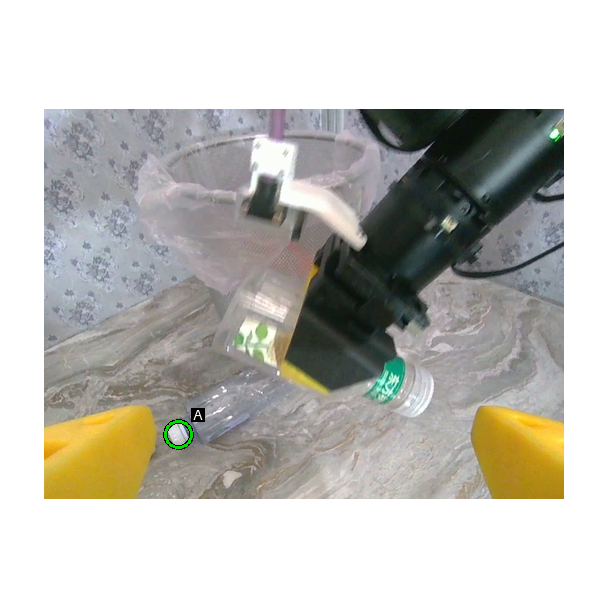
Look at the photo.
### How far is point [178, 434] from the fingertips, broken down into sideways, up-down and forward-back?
left by 0.156 metres; down by 0.228 metres; forward by 0.200 metres

